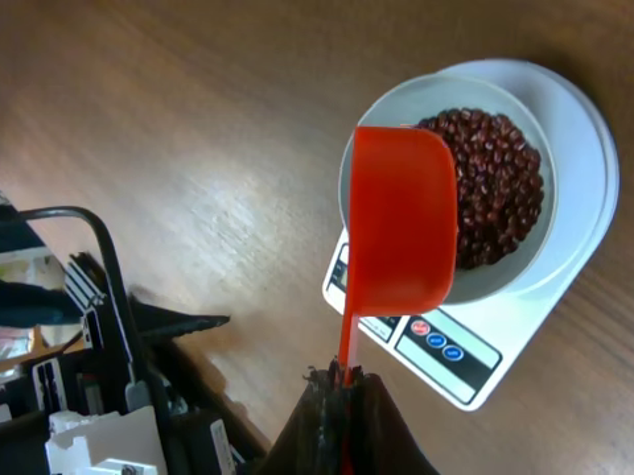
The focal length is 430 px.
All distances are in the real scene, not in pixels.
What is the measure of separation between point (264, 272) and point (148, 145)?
0.725ft

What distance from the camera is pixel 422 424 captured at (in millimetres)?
342

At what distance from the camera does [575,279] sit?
25.7 centimetres

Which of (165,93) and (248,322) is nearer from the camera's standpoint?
(248,322)

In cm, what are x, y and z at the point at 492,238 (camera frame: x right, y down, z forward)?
(10.2, 0.0, 24.2)

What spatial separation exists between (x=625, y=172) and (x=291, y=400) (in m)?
0.350

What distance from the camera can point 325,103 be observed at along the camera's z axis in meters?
0.356

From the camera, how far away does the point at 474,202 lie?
0.242m

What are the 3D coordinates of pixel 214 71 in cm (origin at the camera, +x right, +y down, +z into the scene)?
(-10.0, -16.4, 43.2)

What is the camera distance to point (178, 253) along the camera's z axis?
0.512 metres

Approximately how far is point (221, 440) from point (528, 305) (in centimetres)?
19.1

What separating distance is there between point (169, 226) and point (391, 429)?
486mm

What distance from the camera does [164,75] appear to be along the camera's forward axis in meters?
0.481

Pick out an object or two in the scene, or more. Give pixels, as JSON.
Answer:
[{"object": "red scoop", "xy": [400, 217]}]

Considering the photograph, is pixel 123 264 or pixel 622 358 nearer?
pixel 622 358

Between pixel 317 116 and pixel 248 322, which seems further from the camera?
pixel 248 322

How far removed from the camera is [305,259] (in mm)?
393

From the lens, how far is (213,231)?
467 mm
